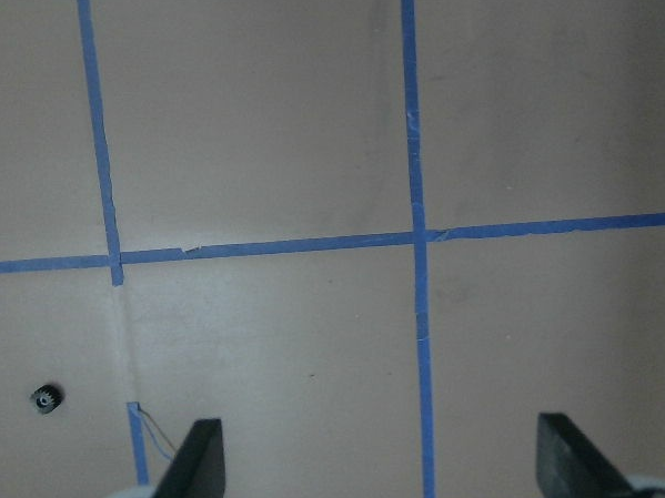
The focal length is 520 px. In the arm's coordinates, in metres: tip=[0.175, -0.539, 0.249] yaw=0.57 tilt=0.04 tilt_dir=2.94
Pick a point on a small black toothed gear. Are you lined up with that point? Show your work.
Small black toothed gear: at (46, 397)
Going straight down, the gripper lands at: (363, 286)
Error right in the image ≈ -0.266 m
Error up in the image ≈ -0.089 m
Image right, in the arm's axes = (cos(yaw), sin(yaw)) = (cos(0.57), sin(0.57)) = (0.842, 0.540)
Image up, in the arm's axes = (-sin(yaw), cos(yaw)) = (-0.540, 0.842)
Move = error right × image right + error up × image up = -0.266 × (0.842, 0.540) + (-0.089) × (-0.540, 0.842) = (-0.176, -0.219) m
Target = tip + move = (0.175, -0.539) + (-0.176, -0.219) = (-0.001, -0.758) m
Length of the move = √((-0.176)² + (-0.219)²) = 0.281 m
Lined up (within 0.02 m)? 0.281 ≥ 0.02, so no
